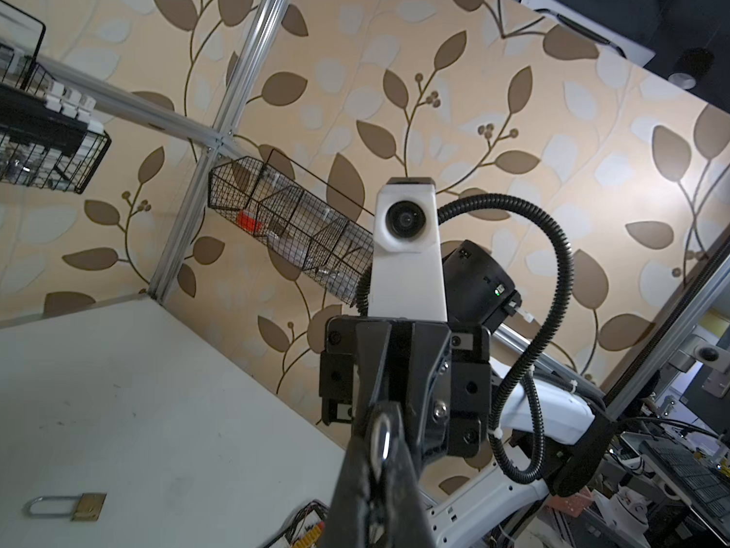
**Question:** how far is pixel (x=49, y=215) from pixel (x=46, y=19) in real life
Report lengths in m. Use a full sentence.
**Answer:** From pixel (x=46, y=19) to pixel (x=49, y=215) it is 0.289 meters.

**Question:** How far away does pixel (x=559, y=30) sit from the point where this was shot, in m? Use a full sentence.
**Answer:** Measured from the camera, pixel (x=559, y=30) is 0.609 meters away.

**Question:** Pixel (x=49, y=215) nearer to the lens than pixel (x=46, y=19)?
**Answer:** No

